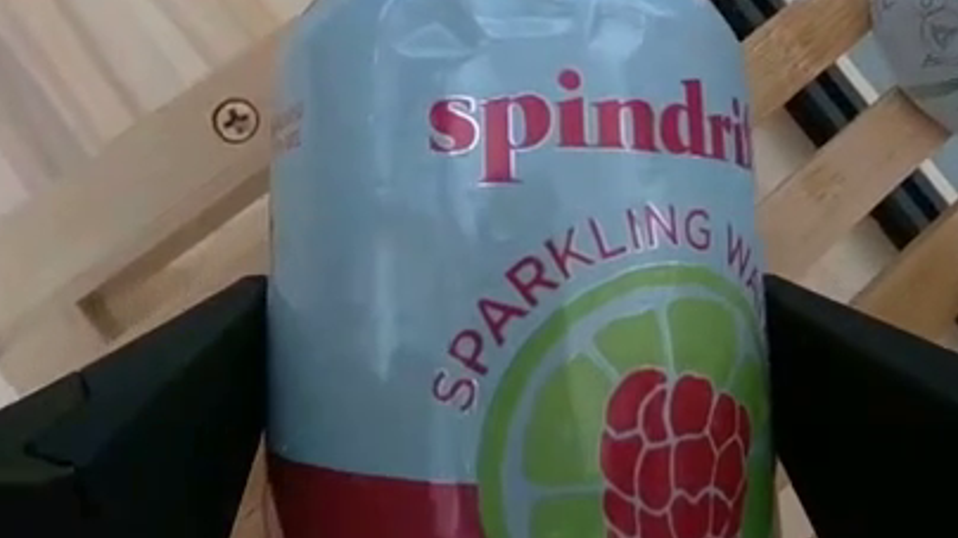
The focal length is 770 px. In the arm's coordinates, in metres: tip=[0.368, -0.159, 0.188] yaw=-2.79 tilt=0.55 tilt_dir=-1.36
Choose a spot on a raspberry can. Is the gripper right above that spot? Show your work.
Raspberry can: at (511, 264)
Going straight down, the gripper lands at: (516, 301)
Error right in the image: about -0.008 m
Error up in the image: about 0.003 m
Image right, in the arm's axes = (cos(yaw), sin(yaw)) = (cos(-2.79), sin(-2.79)) = (-0.939, -0.344)
Image up, in the arm's axes = (-sin(yaw), cos(yaw)) = (0.344, -0.939)
Move = error right * image right + error up * image up = -0.008 * (-0.939, -0.344) + 0.003 * (0.344, -0.939) = (0.009, 0.000) m
Goal = tip + move = (0.368, -0.159) + (0.009, 0.000) = (0.377, -0.159) m
Distance to move = sqrt(0.009^2 + 0.000^2) = 0.009 m
Lined up (within 0.02 m)? 0.009 < 0.02, so yes
